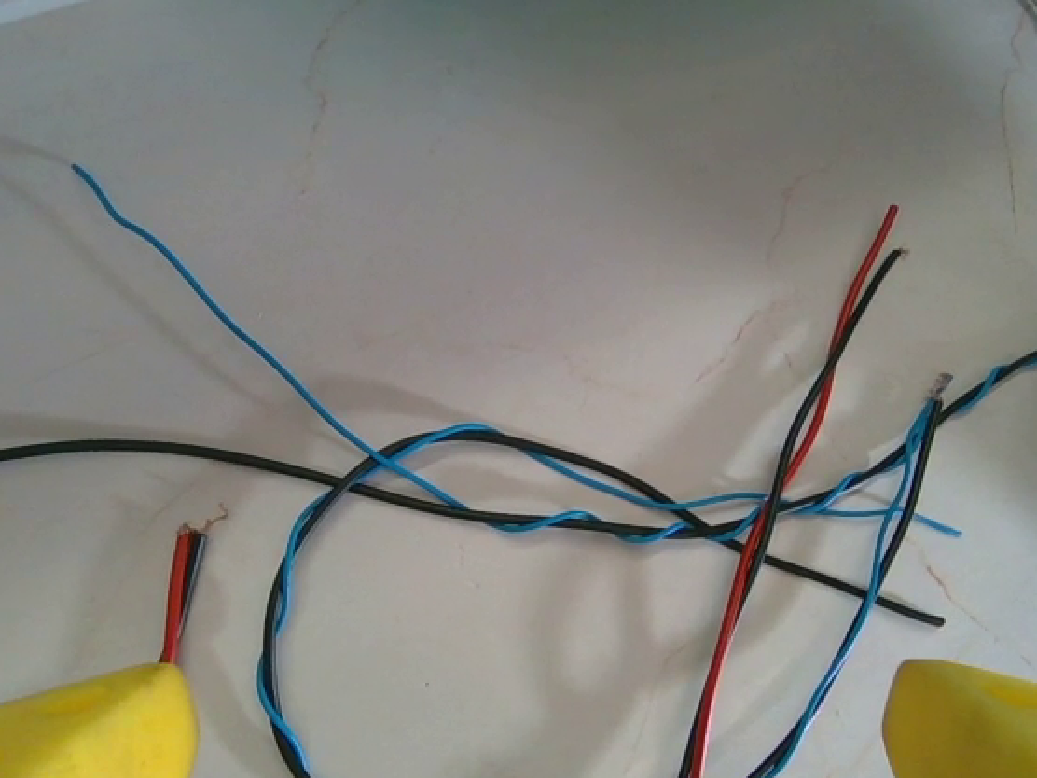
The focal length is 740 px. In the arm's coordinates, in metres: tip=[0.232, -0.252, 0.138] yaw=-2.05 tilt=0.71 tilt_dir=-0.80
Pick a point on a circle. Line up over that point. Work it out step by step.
Circle: at (284, 616)
Going straight down, the gripper lands at: (426, 641)
Error right in the image ≈ -0.039 m
Error up in the image ≈ 0.007 m
Image right, in the arm's axes = (cos(yaw), sin(yaw)) = (cos(-2.05), sin(-2.05)) = (-0.461, -0.887)
Image up, in the arm's axes = (-sin(yaw), cos(yaw)) = (0.887, -0.461)
Move = error right × image right + error up × image up = -0.039 × (-0.461, -0.887) + 0.007 × (0.887, -0.461) = (0.024, 0.031) m
Target = tip + move = (0.232, -0.252) + (0.024, 0.031) = (0.256, -0.221) m
Length of the move = √(0.024² + 0.031²) = 0.039 m
Lined up already (within 0.02 m)? 0.039 ≥ 0.02, so no
